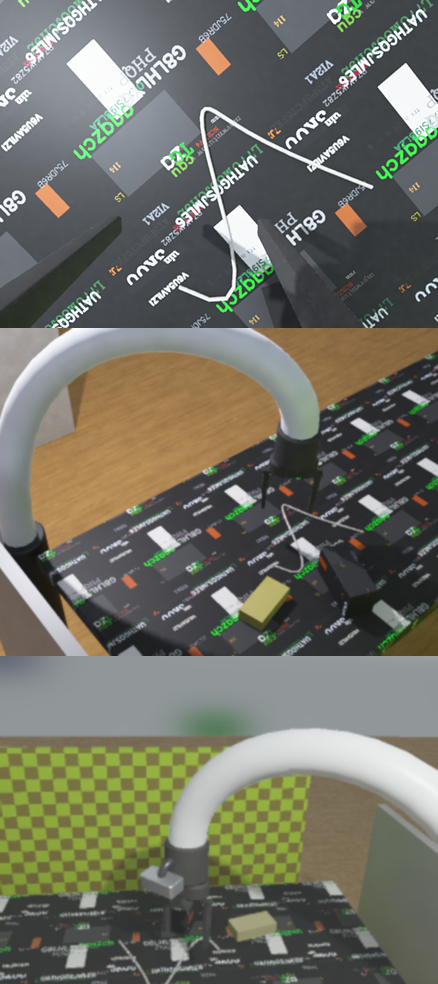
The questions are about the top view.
If I drew a straight line from the surface at (14, 123) to the surface at (236, 149), how long would it be (centimetres)? Roughly is fine.
19 cm.

What's the as-the-crow-flies distance from the surface at (147, 315) to the surface at (171, 38) (centimetres)? Roughly is fine.
25 cm.

Now find how far the surface at (119, 212) is from the surface at (358, 151). I need it in centimetres. Roughly is fine.
22 cm.

Estimate depth: the surface at (14, 123). I need it in centimetres. Roughly is fine.
18 cm.

What depth does the camera see the surface at (171, 38) at (centimetres)? Roughly is fine.
18 cm.

The surface at (358, 151) is how far from the camera (centimetres)? Roughly is fine.
18 cm.

